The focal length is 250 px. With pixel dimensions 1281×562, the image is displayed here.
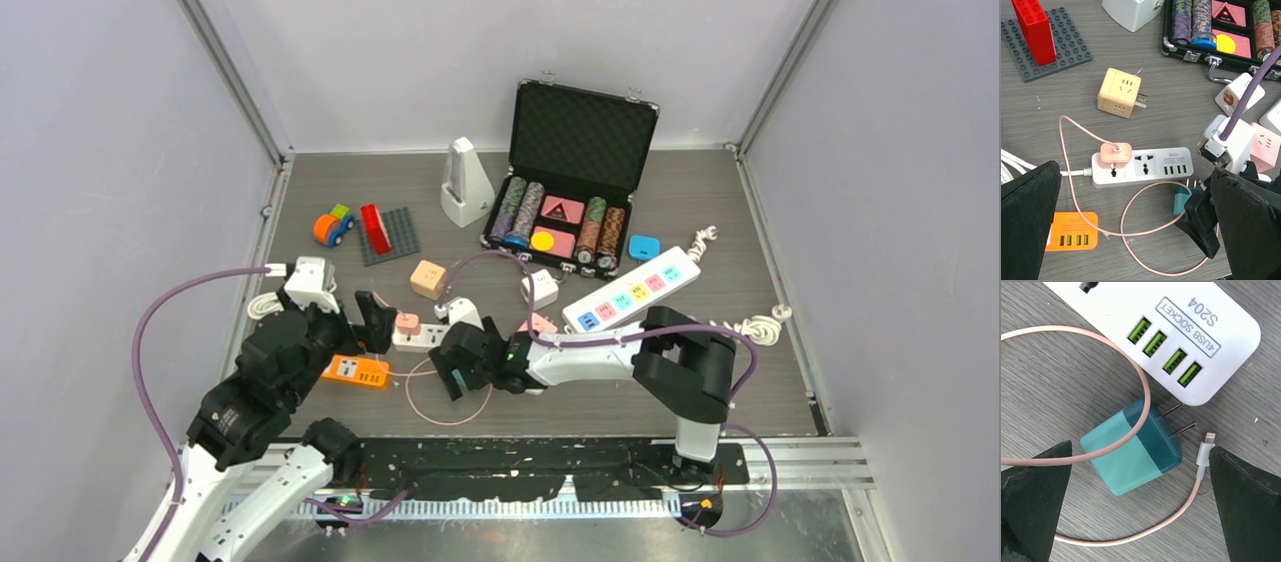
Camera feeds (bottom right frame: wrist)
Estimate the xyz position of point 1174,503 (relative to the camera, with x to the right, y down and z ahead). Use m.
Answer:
(0.022, 0.054, 0.167)

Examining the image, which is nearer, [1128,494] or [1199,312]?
[1199,312]

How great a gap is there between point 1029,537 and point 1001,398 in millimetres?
104

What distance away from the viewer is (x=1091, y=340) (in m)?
0.151

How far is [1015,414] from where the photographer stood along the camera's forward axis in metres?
0.168

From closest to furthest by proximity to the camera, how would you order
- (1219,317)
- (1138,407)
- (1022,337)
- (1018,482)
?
(1018,482) → (1219,317) → (1138,407) → (1022,337)

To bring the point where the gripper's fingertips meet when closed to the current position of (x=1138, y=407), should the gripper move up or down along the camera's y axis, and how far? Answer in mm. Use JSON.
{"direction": "up", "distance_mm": 25}

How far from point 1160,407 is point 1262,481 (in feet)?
0.253

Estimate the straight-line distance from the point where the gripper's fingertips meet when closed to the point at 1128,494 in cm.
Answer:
3.8

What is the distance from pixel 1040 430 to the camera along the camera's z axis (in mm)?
168

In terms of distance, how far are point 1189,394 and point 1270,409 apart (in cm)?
5.9

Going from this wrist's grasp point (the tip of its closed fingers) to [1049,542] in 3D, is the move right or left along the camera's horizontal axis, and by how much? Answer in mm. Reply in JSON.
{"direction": "left", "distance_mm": 42}

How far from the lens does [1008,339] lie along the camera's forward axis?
158 millimetres

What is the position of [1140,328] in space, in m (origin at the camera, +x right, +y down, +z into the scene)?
(0.000, -0.044, 0.118)

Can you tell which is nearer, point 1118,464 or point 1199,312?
point 1199,312

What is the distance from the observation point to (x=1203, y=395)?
0.393ft

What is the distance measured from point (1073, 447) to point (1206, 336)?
107 mm

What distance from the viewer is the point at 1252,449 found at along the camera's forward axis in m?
0.152

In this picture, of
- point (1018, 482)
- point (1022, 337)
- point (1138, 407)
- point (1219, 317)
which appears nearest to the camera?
point (1018, 482)

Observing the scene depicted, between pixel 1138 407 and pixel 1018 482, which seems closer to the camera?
pixel 1018 482

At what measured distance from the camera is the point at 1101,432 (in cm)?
13.5

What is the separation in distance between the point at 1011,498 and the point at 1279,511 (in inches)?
3.33

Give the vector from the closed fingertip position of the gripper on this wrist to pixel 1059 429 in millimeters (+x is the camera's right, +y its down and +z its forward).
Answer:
(-53, -13, 17)

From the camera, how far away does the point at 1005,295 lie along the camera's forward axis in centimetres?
15.2

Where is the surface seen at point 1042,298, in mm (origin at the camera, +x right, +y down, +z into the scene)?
(-59, -73, 149)

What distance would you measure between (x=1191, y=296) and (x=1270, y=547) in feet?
0.334

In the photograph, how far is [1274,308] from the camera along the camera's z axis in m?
0.135
